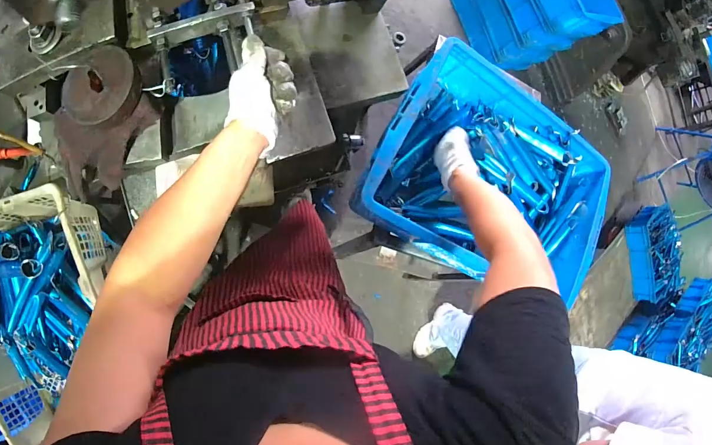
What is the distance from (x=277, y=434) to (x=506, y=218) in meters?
0.32

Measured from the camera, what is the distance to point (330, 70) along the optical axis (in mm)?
519

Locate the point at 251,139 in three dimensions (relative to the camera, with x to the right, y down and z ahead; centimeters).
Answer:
(-10.5, -8.3, 34.7)

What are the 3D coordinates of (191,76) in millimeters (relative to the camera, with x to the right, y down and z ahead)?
(-584, -512, 1109)

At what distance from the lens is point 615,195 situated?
1828 millimetres

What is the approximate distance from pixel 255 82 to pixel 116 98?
162mm

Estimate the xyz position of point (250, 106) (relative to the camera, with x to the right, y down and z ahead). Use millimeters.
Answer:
(-107, -117, 342)

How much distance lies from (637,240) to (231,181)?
6.464 ft

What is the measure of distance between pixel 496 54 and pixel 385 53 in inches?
42.21

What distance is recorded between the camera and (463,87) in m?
0.68

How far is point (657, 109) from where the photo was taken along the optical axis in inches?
75.17

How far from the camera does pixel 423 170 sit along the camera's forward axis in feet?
2.27

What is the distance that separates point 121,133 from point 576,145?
81.3cm

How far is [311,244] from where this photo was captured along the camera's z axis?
73.2 cm

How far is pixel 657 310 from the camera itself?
1448 millimetres

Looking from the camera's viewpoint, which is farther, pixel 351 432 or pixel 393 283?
pixel 393 283

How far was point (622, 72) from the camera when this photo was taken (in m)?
1.69

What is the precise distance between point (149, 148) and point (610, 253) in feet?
6.36

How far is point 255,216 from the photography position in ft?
4.05

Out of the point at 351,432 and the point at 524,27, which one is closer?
the point at 351,432
